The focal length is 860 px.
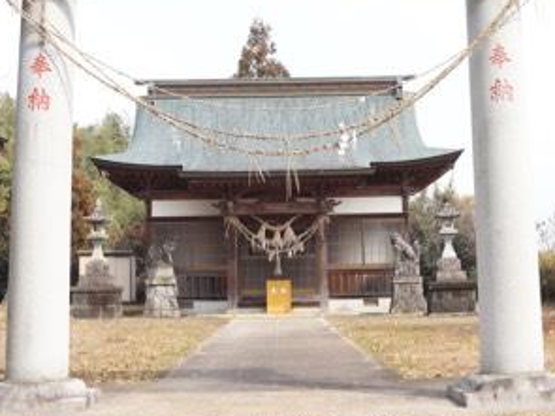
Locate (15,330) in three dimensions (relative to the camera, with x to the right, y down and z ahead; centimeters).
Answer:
(-207, 97, 680)

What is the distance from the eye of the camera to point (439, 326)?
17554 millimetres

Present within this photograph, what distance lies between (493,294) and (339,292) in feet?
64.9

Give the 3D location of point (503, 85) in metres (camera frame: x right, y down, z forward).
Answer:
(1.83, -0.99, 6.99)

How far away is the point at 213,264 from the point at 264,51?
19989 mm

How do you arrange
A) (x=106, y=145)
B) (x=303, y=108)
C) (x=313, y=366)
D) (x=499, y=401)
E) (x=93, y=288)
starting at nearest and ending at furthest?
(x=499, y=401) < (x=313, y=366) < (x=93, y=288) < (x=303, y=108) < (x=106, y=145)

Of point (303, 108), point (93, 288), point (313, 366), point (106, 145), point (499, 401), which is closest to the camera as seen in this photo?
point (499, 401)

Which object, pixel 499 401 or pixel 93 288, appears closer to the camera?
pixel 499 401

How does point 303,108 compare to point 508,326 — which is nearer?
point 508,326

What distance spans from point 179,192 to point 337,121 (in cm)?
632

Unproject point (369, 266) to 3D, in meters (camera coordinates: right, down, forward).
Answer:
(2.81, 1.77, 26.57)

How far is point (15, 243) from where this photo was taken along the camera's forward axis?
6783mm

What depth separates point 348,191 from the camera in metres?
26.6

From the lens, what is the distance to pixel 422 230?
127ft

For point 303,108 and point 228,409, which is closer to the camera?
point 228,409

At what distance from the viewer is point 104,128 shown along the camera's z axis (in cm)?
5673

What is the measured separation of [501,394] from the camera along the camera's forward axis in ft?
22.0

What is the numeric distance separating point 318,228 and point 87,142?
27482mm

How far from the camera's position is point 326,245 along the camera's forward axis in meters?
26.5

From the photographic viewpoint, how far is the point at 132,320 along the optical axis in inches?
905

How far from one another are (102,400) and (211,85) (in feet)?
79.1

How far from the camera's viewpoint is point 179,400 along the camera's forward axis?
722 centimetres

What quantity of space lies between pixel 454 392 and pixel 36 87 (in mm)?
4148
